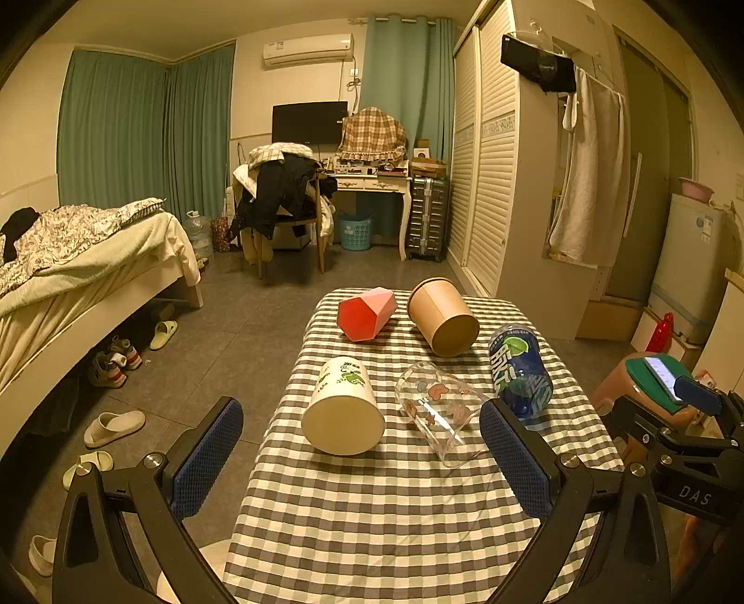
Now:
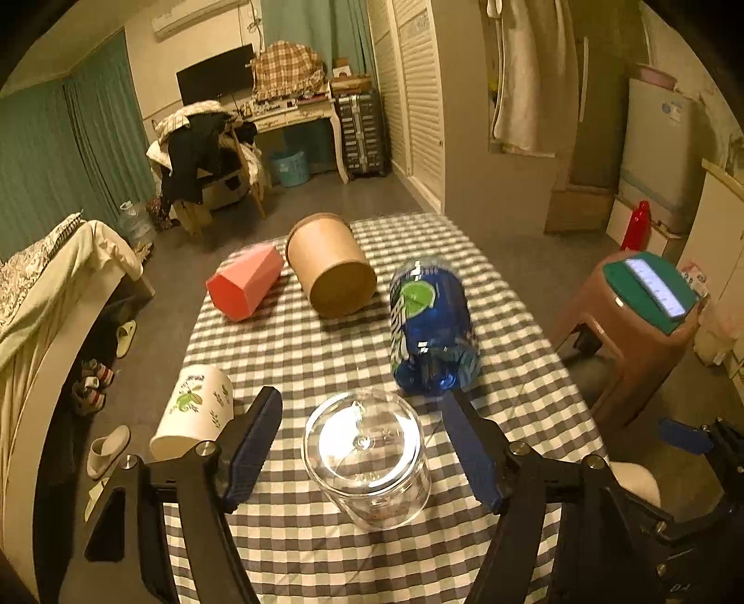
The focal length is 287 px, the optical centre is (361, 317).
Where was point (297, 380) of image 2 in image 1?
[416, 393]
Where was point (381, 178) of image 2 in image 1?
[435, 263]
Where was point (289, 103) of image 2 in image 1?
[370, 170]
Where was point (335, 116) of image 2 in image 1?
[408, 194]
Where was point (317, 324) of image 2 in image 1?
[427, 358]
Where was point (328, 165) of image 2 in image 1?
[389, 239]
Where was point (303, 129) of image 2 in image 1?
[373, 198]
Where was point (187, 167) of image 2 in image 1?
[270, 200]
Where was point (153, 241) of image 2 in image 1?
[209, 257]
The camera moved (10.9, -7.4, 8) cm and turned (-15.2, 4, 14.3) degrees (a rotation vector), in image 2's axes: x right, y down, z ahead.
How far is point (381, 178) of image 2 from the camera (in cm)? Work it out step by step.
In image 1: (435, 263)
Lens distortion: too large to triangulate
Depth ≈ 210.6 cm
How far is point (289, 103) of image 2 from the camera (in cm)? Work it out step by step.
In image 1: (370, 170)
Lens distortion: too large to triangulate
Depth ≈ 168.9 cm
